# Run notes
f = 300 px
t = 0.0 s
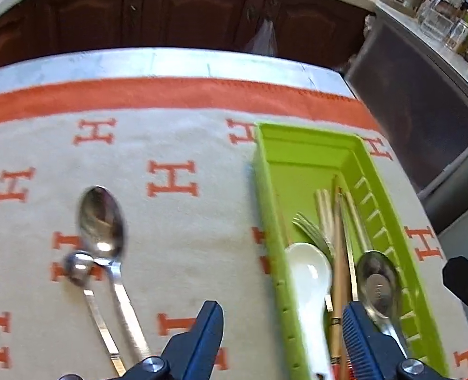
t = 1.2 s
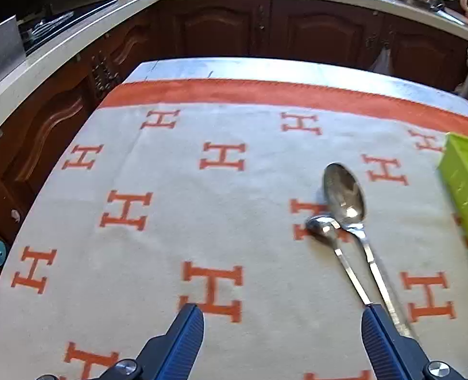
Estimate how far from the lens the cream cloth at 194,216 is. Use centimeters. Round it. 26 centimetres from the camera.
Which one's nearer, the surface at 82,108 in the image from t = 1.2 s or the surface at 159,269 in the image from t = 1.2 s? I'd say the surface at 159,269 in the image from t = 1.2 s.
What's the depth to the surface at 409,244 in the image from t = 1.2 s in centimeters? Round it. Its depth is about 23 centimetres.
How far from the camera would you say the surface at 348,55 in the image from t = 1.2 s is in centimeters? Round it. Close to 90 centimetres.
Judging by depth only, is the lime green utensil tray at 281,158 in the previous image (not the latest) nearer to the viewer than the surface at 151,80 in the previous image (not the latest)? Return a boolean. true
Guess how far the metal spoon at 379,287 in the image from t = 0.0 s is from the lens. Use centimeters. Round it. About 22 centimetres from the camera.
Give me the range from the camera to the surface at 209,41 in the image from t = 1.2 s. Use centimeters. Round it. Its depth is about 92 centimetres.
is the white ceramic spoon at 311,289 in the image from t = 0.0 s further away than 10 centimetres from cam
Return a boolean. true
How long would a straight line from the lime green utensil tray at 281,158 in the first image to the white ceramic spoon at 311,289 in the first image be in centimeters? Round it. Straight line: 15 centimetres.
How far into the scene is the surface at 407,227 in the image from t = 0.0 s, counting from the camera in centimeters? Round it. Maybe 29 centimetres.
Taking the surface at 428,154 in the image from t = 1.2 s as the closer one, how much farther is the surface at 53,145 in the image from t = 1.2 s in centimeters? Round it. By about 15 centimetres.
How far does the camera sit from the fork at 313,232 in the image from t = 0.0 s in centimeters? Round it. Approximately 25 centimetres.
